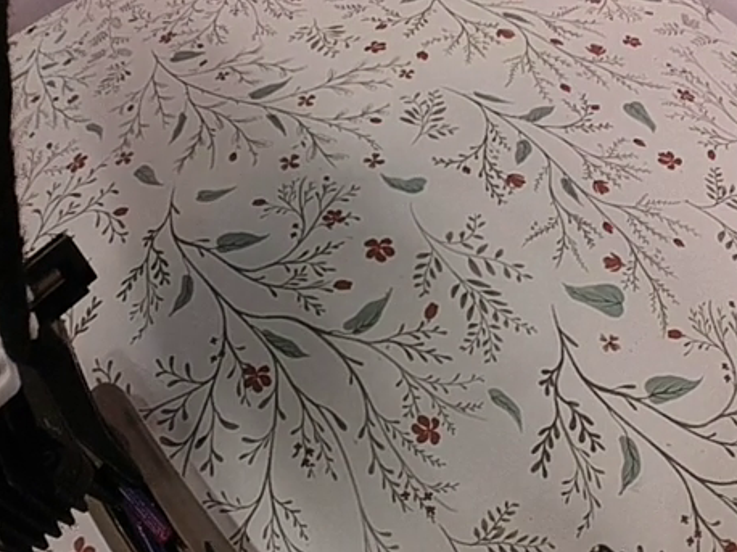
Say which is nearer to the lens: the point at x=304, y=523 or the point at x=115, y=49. the point at x=304, y=523
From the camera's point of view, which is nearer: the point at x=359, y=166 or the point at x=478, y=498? The point at x=478, y=498 sits closer.
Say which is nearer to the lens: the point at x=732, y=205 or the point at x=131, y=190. The point at x=732, y=205, I think.
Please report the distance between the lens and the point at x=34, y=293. 16.4 cm, roughly.
